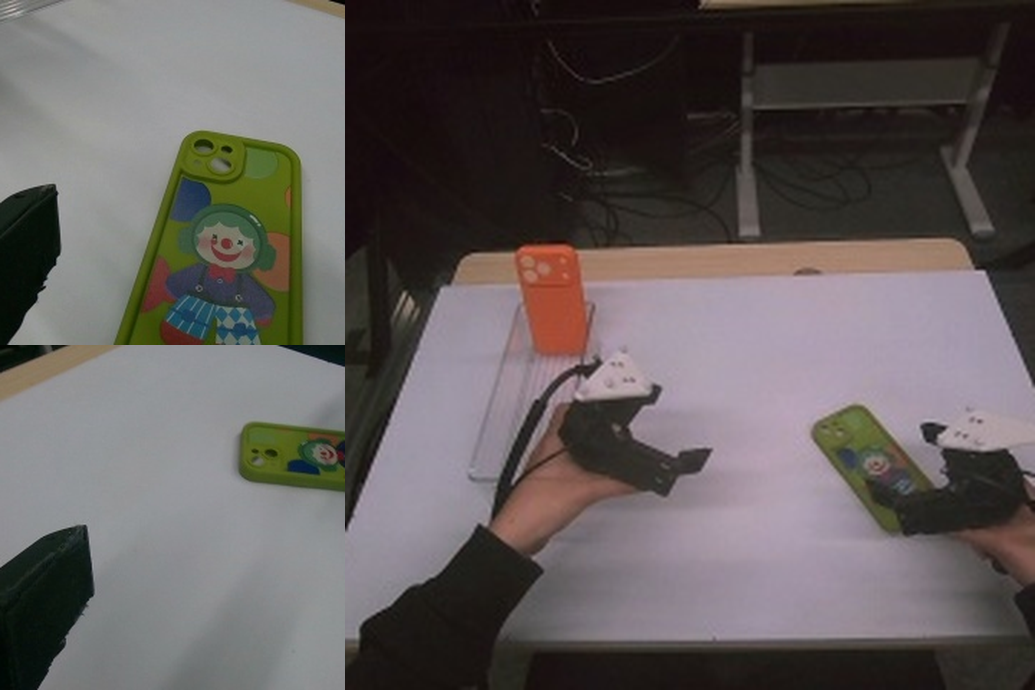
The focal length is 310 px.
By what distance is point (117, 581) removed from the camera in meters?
0.219

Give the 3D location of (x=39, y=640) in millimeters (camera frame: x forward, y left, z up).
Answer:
(69, 28, -26)

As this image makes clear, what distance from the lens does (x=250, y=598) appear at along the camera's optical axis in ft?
0.677

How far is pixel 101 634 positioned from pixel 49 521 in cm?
10.2

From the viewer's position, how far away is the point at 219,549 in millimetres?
231

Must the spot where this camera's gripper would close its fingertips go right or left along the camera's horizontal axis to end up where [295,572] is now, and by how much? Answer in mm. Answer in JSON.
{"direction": "right", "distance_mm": 65}

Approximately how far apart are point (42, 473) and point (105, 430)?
0.077 metres

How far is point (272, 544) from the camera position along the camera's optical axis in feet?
0.763

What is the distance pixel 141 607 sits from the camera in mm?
207

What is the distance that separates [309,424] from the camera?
32.4 cm

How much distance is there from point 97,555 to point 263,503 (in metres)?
0.138

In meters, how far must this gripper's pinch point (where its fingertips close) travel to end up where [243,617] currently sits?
0.107

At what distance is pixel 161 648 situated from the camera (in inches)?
7.46

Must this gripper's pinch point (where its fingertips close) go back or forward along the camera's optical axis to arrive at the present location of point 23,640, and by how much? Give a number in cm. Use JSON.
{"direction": "back", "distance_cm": 4.7}

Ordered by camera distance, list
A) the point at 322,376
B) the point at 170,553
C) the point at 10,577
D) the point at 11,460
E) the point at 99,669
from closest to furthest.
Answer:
the point at 10,577
the point at 99,669
the point at 170,553
the point at 11,460
the point at 322,376

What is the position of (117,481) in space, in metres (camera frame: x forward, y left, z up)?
(0.278, 0.047, 0.032)

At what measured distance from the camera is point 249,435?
29.7cm

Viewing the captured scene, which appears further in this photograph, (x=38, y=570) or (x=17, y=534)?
(x=17, y=534)

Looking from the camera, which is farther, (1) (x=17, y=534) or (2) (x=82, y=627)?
(1) (x=17, y=534)

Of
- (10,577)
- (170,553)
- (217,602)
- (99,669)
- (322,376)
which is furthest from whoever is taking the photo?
(322,376)

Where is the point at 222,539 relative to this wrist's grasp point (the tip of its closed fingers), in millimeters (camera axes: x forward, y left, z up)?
(125, -14, -9)

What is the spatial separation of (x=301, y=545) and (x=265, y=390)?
8.80 inches

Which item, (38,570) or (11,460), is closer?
(38,570)

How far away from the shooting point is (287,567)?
0.719 ft

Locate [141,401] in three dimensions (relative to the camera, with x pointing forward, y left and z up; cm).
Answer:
(35.5, 3.3, 12.9)

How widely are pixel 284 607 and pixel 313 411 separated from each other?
9.61 inches

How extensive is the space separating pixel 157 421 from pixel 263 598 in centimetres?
21.3
